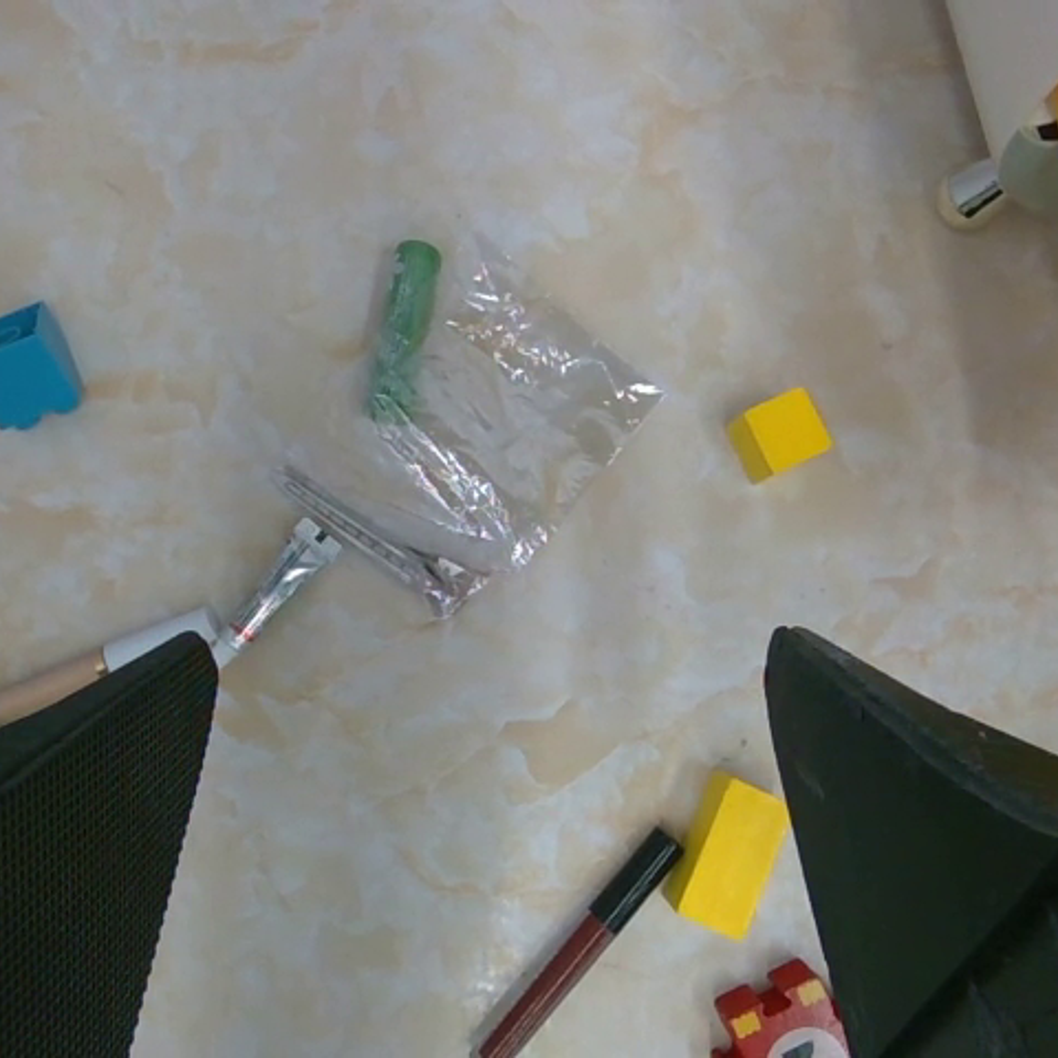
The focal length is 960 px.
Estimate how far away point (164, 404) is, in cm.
36.3
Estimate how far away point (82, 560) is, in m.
0.35
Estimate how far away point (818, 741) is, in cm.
12.5
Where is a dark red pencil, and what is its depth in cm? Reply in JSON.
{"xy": [657, 849], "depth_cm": 33.6}
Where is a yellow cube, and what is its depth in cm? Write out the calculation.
Position in the image: (774, 435)
Opposite edges: (738, 452), (818, 416)
Apparent size = √((818 − 738)² + (452 − 416)²) = 88 px
Real size ≈ 3.1 cm
Distance from the camera = focal length × real size / apparent size = 960 × 3.1 / 88 = 33.8 cm
